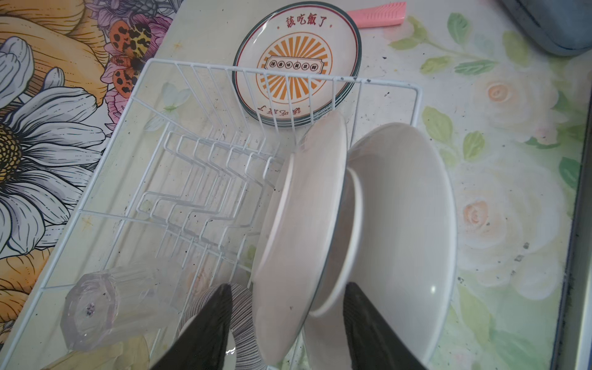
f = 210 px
<question>How far does the arm still need to advance before the fingertips are even with the dish rack at (x=175, y=199)? Tell me briefly.</question>
<answer>The dish rack at (x=175, y=199): 9.2 in.</answer>
<question>Current distance from fingertips to the plate at (x=305, y=39)? Tell me briefly.</question>
<answer>14.0 in away.</answer>
<question>For the dish rack at (x=175, y=199), what's the left/right correction for the gripper? Answer in a sentence.</question>
<answer>I'd say 7.2 in to the left.</answer>
